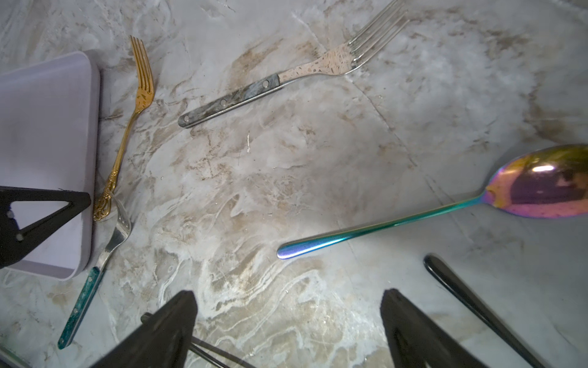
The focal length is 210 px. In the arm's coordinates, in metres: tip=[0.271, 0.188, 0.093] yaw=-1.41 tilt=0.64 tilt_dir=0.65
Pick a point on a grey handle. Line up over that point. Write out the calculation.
Grey handle: at (266, 86)
Where the gripper would land: (321, 259)
Gap right in the picture ≈ -0.047 m
Gap up in the picture ≈ 0.139 m
Picture right, in the arm's axes = (cos(yaw), sin(yaw)) = (cos(-1.41), sin(-1.41)) = (0.160, -0.987)
Picture up, in the arm's axes = (-sin(yaw), cos(yaw)) = (0.987, 0.160)
Move = gap right × picture right + gap up × picture up = -0.047 × (0.160, -0.987) + 0.139 × (0.987, 0.160) = (0.130, 0.069) m
Target = tip + move = (0.271, 0.188) + (0.130, 0.069) = (0.401, 0.257) m
Distance to move = √(0.130² + 0.069²) = 0.147 m
Lined up before the move (within 0.02 m)? 0.147 ≥ 0.02, so no
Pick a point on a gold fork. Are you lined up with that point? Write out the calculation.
Gold fork: at (145, 91)
Where the gripper would land: (321, 259)
Gap right in the picture ≈ -0.199 m
Gap up in the picture ≈ 0.159 m
Picture right, in the arm's axes = (cos(yaw), sin(yaw)) = (cos(-1.41), sin(-1.41)) = (0.160, -0.987)
Picture up, in the arm's axes = (-sin(yaw), cos(yaw)) = (0.987, 0.160)
Move = gap right × picture right + gap up × picture up = -0.199 × (0.160, -0.987) + 0.159 × (0.987, 0.160) = (0.125, 0.222) m
Target = tip + move = (0.271, 0.188) + (0.125, 0.222) = (0.396, 0.410) m
Distance to move = √(0.125² + 0.222²) = 0.255 m
Lined up (within 0.02 m)? 0.255 ≥ 0.02, so no
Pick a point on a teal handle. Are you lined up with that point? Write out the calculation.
Teal handle: at (95, 276)
Where the gripper would land: (321, 259)
Gap right in the picture ≈ -0.263 m
Gap up in the picture ≈ -0.040 m
Picture right, in the arm's axes = (cos(yaw), sin(yaw)) = (cos(-1.41), sin(-1.41)) = (0.160, -0.987)
Picture up, in the arm's axes = (-sin(yaw), cos(yaw)) = (0.987, 0.160)
Move = gap right × picture right + gap up × picture up = -0.263 × (0.160, -0.987) + (-0.040) × (0.987, 0.160) = (-0.082, 0.253) m
Target = tip + move = (0.271, 0.188) + (-0.082, 0.253) = (0.189, 0.441) m
Distance to move = √((-0.082)² + 0.253²) = 0.266 m
Lined up (within 0.02 m)? 0.266 ≥ 0.02, so no
